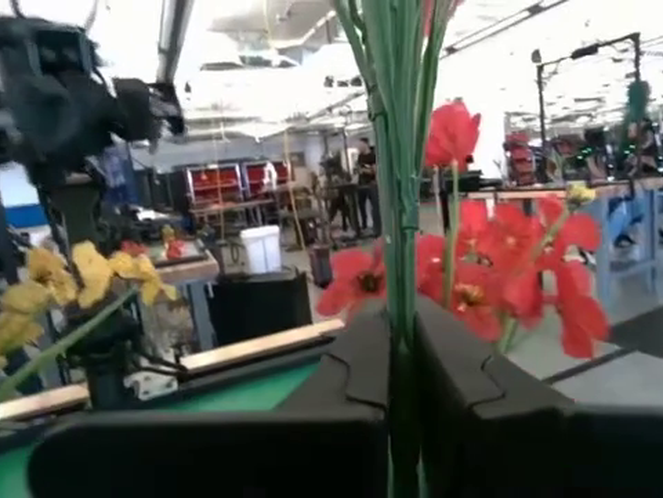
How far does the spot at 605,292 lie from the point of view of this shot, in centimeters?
294.4 centimeters

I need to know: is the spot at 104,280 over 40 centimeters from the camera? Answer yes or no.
no

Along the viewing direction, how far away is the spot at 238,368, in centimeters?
70.1 centimeters

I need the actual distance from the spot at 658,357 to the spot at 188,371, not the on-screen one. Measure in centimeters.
241.0 centimeters

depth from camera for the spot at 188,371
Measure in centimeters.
70.6 centimeters

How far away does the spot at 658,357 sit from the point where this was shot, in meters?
2.177 meters

